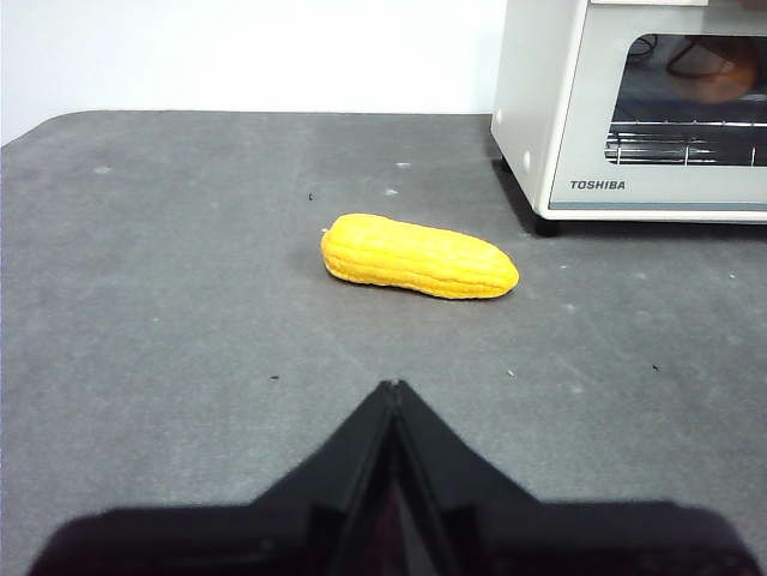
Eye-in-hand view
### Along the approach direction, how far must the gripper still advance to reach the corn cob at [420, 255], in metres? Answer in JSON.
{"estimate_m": 0.234}

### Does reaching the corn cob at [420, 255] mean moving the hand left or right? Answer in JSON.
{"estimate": "right"}

